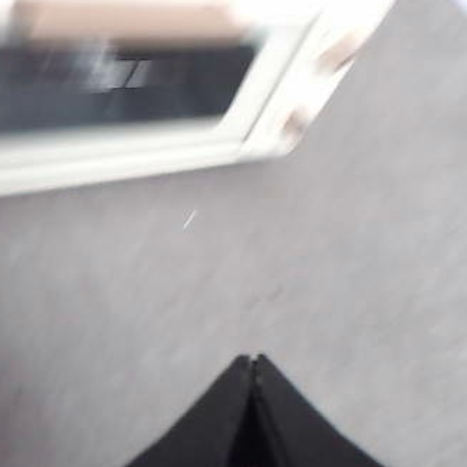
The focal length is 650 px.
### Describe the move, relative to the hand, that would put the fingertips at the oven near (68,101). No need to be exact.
You'd move 12cm left, 1cm up and 33cm forward.

